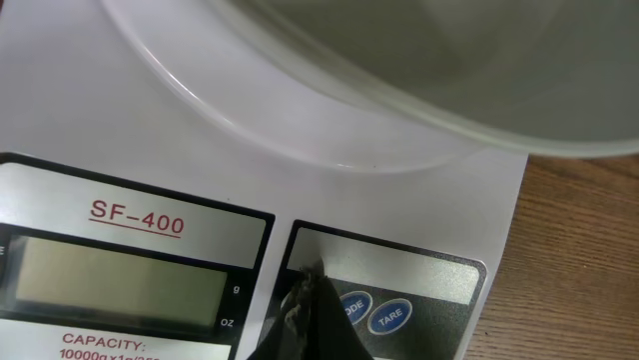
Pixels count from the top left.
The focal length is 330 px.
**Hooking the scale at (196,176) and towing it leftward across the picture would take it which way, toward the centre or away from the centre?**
away from the centre

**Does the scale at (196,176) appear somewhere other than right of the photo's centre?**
yes

